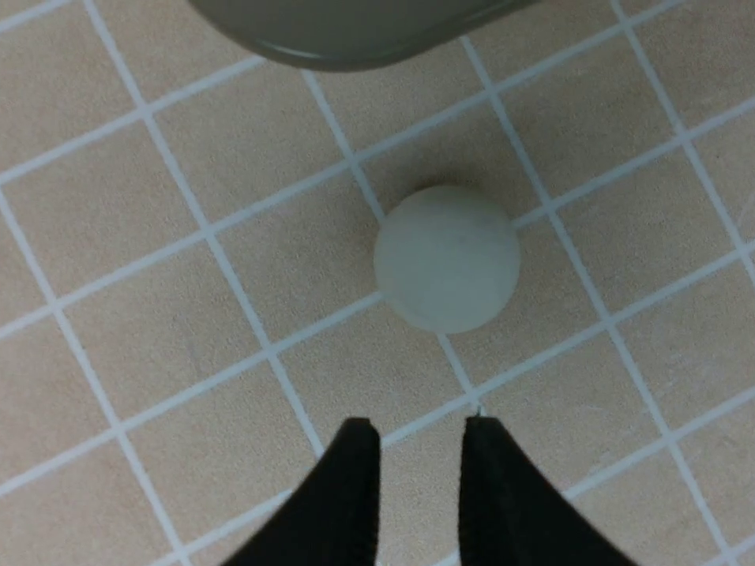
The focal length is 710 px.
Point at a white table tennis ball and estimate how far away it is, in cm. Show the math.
Location: (448, 249)
Endpoints: (447, 185), (447, 332)
Size in pixels = 332 − 185 = 147 px
True size ≈ 3.9 cm
Depth = focal length × true size ÷ size in pixels = 710 × 3.9 ÷ 147 = 18.8 cm
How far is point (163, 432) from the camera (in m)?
0.206
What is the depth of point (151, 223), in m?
0.209
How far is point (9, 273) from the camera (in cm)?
20.5
